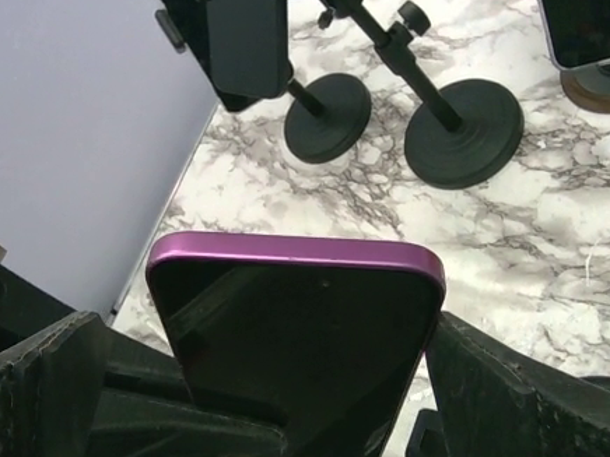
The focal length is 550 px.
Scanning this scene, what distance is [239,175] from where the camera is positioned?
2.317ft

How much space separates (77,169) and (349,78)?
1.230 feet

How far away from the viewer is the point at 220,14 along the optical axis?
361mm

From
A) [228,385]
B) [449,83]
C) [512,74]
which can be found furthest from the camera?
[449,83]

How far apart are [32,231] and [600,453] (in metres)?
0.742

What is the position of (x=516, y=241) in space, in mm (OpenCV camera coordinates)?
(179, 11, 469)

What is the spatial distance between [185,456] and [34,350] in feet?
0.368

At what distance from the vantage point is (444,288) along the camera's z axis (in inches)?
5.05

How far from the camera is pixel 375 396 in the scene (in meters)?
0.172

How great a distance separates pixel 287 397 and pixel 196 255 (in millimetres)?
74

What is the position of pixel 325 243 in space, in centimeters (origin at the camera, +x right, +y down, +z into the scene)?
(0.4, 0.4, 12.5)

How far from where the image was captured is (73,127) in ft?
2.315

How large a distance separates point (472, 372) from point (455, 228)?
0.408 meters

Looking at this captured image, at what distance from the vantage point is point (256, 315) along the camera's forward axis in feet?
0.456

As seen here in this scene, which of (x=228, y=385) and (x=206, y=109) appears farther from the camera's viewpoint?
(x=206, y=109)

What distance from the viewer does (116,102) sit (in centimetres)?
74.0

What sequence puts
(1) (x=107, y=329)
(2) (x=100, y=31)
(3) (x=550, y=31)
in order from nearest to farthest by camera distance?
(1) (x=107, y=329), (3) (x=550, y=31), (2) (x=100, y=31)

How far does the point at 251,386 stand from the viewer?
0.559ft

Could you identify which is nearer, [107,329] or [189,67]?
[107,329]

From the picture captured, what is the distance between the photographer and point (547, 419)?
8.0 cm

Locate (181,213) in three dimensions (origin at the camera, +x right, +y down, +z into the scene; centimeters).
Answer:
(-17.0, -2.1, 74.9)

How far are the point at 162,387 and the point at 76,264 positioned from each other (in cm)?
62.3

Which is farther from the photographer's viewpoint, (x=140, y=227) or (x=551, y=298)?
(x=140, y=227)
